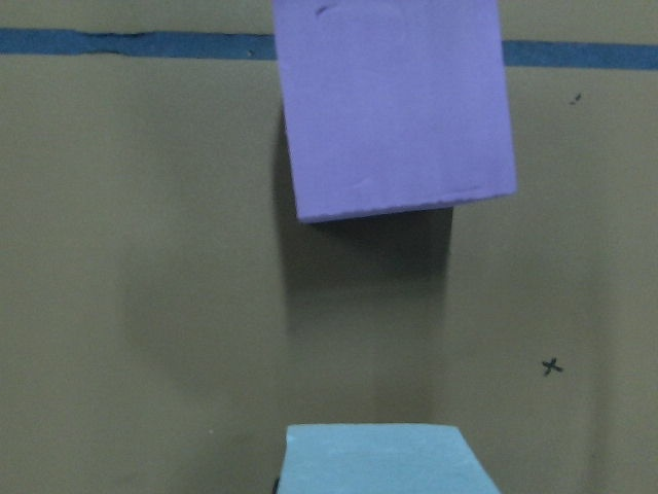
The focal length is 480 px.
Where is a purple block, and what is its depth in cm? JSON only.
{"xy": [394, 82], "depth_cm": 12.5}
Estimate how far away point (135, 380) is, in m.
0.184
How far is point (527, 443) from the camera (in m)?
0.191
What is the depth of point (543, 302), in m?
0.189
